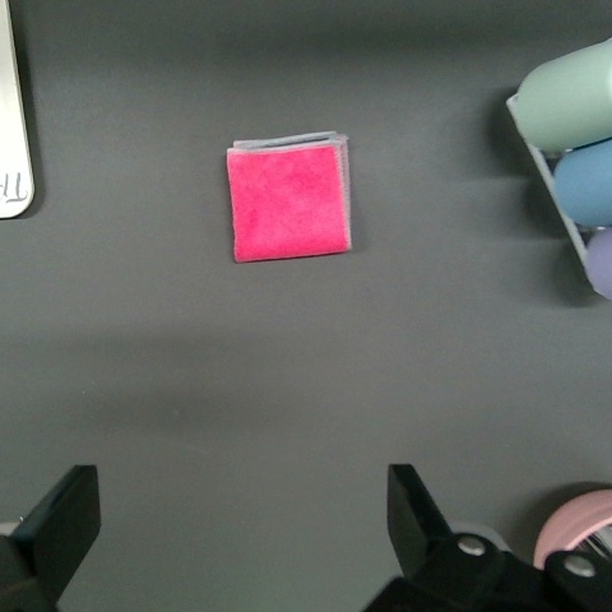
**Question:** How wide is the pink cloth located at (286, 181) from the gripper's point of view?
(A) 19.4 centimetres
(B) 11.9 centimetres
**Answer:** B

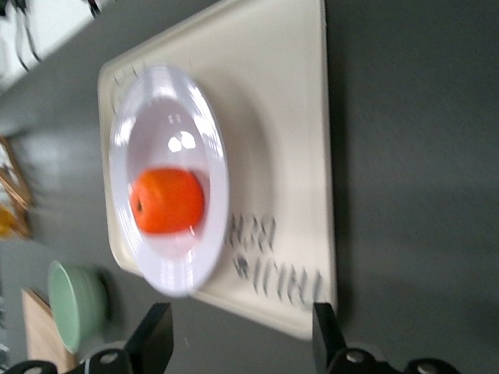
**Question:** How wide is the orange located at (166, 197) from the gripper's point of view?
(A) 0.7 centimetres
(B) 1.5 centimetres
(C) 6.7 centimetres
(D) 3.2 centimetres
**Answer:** C

